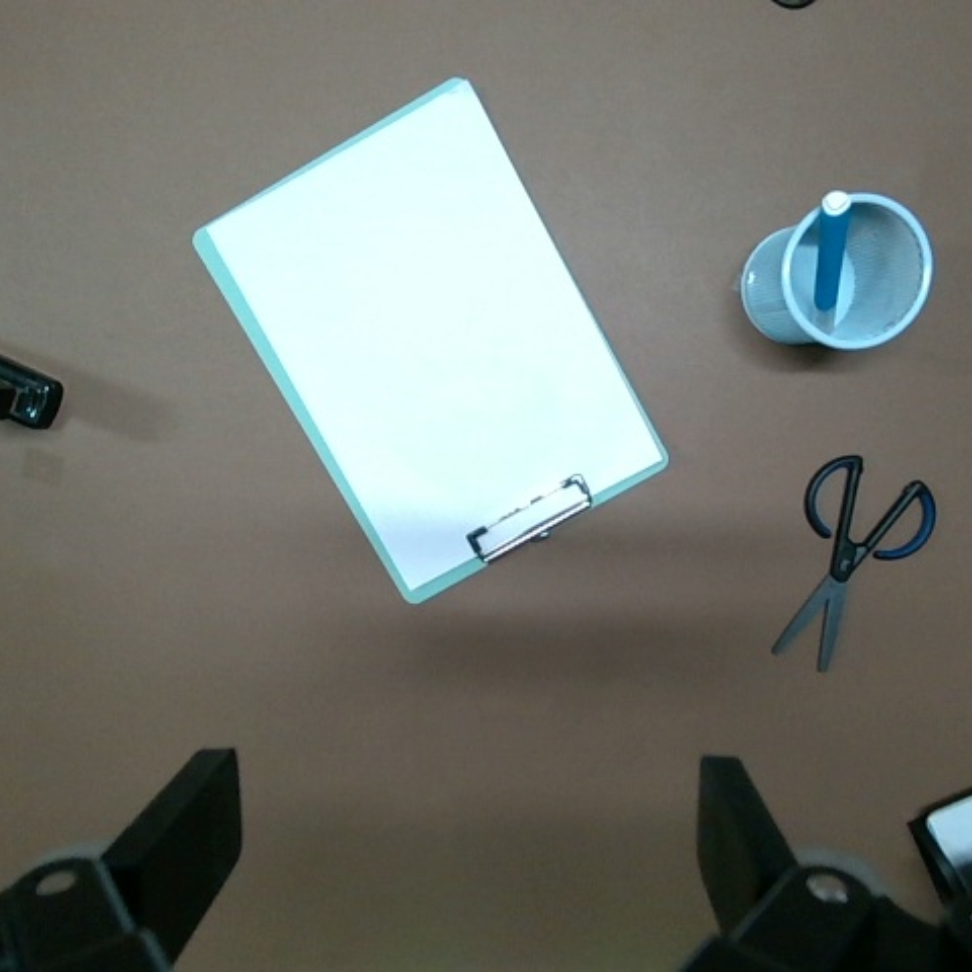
What's the distance from the claw tips to the blue marker @ [833, 256] in inches? Number only.
=> 16.3
